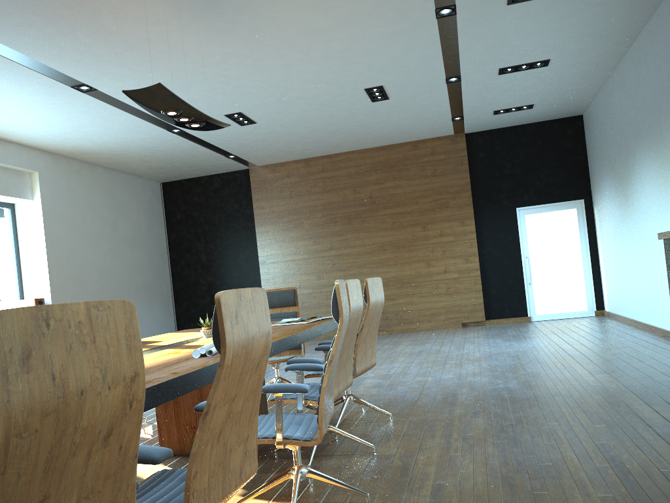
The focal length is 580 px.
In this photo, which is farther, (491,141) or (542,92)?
(491,141)

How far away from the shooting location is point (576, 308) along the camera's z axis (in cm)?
1078

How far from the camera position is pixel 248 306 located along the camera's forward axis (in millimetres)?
1990

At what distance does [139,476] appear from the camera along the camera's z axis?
148 inches

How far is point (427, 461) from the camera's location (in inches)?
135

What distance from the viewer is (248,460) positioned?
2188 millimetres

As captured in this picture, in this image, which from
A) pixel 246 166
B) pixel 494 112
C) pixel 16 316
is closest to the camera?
pixel 16 316

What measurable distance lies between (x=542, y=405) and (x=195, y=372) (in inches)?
118

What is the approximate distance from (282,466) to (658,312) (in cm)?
595

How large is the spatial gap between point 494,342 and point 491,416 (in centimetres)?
441

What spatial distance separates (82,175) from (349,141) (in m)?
4.80

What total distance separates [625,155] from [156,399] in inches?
315

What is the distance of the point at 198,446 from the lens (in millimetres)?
1768

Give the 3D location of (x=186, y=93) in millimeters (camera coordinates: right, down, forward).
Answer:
(-1884, -2350, 7369)

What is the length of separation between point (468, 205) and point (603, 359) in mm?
5398

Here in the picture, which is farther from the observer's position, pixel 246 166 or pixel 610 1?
pixel 246 166

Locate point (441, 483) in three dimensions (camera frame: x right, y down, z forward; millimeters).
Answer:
(559, 1079, 3050)

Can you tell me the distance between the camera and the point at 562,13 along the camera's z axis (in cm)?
619

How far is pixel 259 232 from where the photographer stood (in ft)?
39.6

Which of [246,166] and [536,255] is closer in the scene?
[536,255]

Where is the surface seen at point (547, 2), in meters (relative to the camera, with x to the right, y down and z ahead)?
(2.16, -2.80, 5.89)

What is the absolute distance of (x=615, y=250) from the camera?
9366 mm

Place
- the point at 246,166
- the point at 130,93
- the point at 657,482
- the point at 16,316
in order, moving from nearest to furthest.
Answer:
1. the point at 16,316
2. the point at 657,482
3. the point at 130,93
4. the point at 246,166
